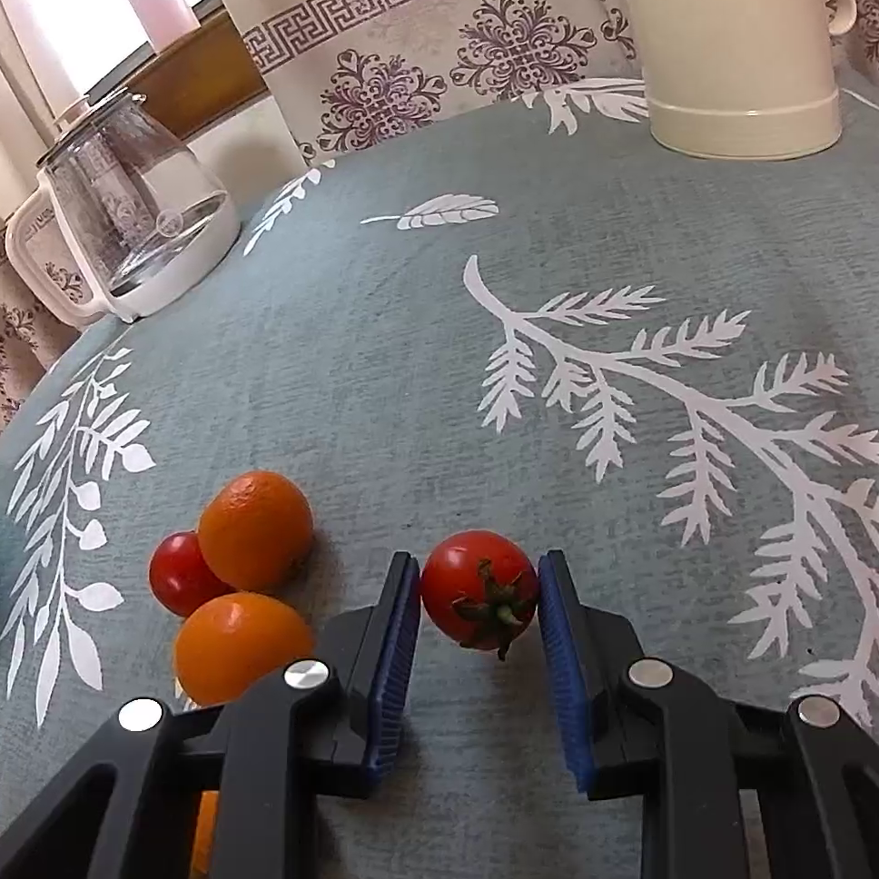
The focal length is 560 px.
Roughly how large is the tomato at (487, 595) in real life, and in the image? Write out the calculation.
True span ≈ 2.7 cm
Edges: (429, 554), (529, 624)
Span in the image = √((529 − 429)² + (624 − 554)²) = 122 px
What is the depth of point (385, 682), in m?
0.079
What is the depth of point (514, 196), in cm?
29.5
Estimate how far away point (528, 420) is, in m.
0.179
